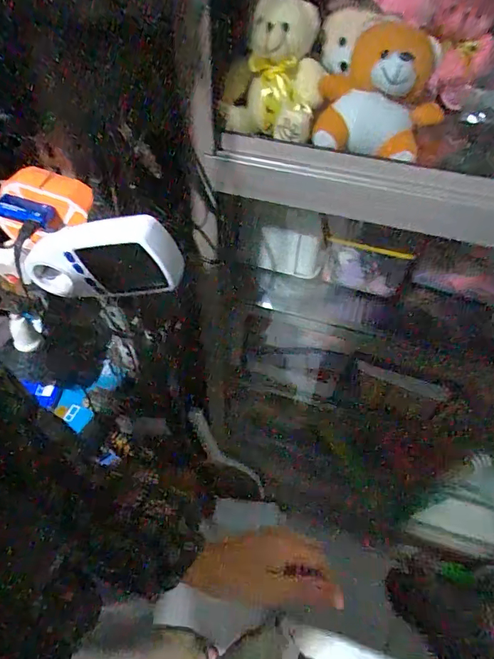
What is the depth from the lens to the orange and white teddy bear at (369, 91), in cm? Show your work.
Opposite edges: (387, 18), (387, 159)
Real span across the line of sight ≈ 15.2 cm
Apparent span = 159 − 18 = 141 px
Focal length ≈ 430 px
Depth = focal length × real span ÷ apparent span = 430 × 15.2 ÷ 141 = 46.4 cm
